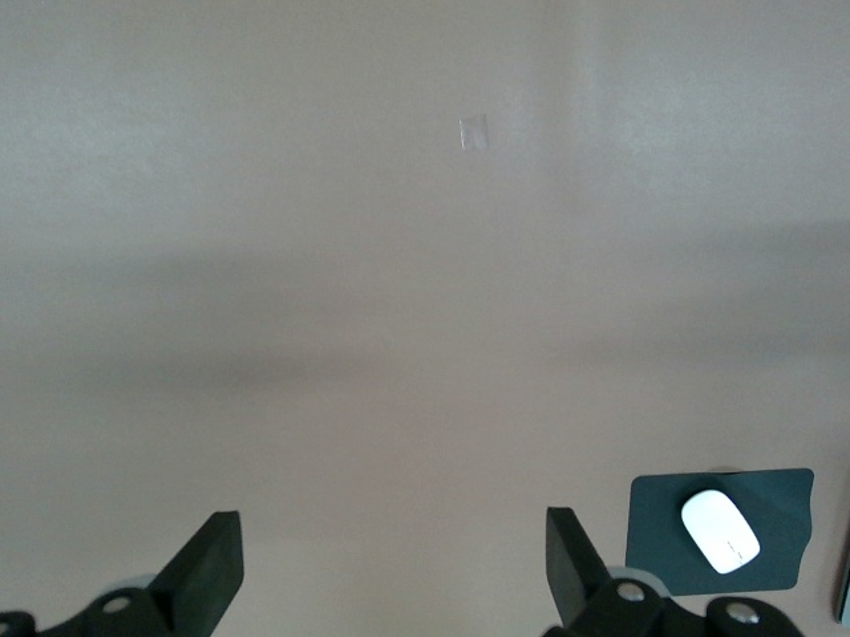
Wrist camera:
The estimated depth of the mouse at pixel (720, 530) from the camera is 22 in.
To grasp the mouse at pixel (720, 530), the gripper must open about 2 in.
